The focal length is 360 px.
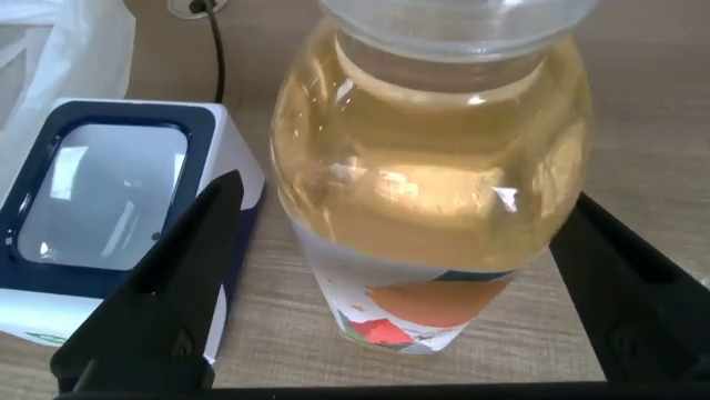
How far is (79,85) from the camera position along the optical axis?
20.4cm

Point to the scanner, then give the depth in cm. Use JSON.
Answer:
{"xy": [100, 211], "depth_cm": 16.1}

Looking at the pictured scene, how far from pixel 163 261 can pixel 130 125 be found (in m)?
0.121

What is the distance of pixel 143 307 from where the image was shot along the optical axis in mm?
74

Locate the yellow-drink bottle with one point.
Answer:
[427,167]

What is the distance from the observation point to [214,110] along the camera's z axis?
0.169m

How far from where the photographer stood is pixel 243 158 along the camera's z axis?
0.190 meters

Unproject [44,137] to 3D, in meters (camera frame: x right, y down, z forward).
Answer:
(-0.149, -0.029, 0.172)

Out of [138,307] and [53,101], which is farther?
[53,101]

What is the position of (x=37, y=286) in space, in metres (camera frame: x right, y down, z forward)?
(-0.131, 0.037, 0.147)

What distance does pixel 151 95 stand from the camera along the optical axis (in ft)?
0.853

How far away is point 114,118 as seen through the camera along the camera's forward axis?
173 millimetres

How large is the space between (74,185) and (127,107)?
0.044 meters

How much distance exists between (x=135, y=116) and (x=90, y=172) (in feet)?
0.113

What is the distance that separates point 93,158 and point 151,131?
0.102 feet

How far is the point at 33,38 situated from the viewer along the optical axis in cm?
26.9

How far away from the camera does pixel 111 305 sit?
7.2 centimetres

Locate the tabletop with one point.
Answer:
(643, 89)
